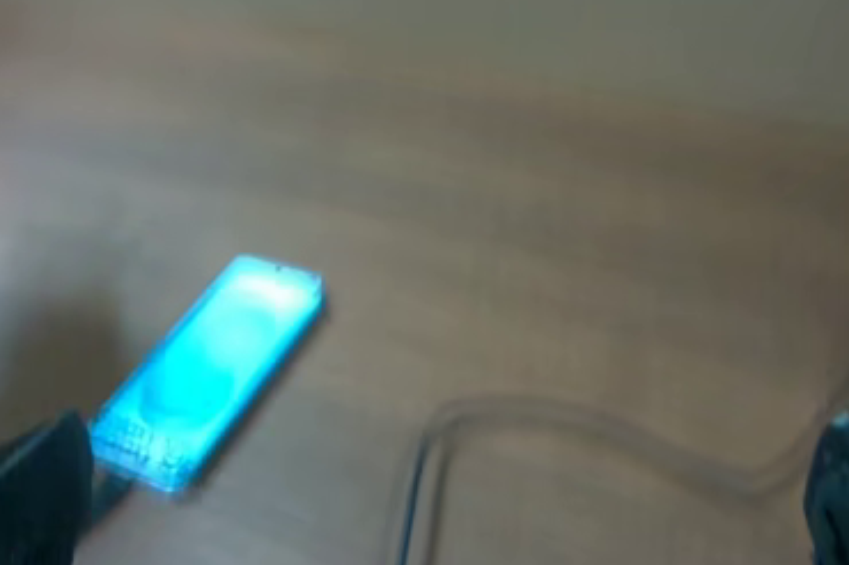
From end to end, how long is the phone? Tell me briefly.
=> 153 millimetres end to end.
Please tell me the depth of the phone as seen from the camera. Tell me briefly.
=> About 390 millimetres from the camera.
